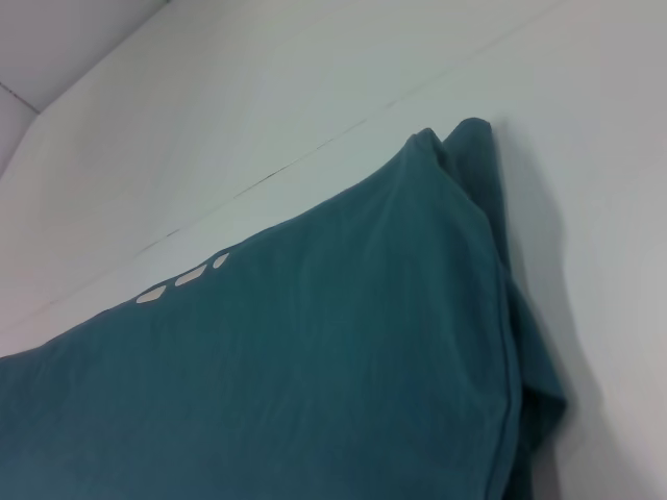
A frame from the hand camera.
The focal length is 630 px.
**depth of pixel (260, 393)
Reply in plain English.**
Estimated at 34.0 cm.

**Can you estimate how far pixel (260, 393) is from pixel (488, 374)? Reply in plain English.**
Looks like 13.6 cm.

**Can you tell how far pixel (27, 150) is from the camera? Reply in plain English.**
It's 110.2 cm away.

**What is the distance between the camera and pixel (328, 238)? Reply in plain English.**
About 36.9 cm from the camera.

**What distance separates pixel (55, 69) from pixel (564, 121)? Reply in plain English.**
Around 106.5 cm, point to point.

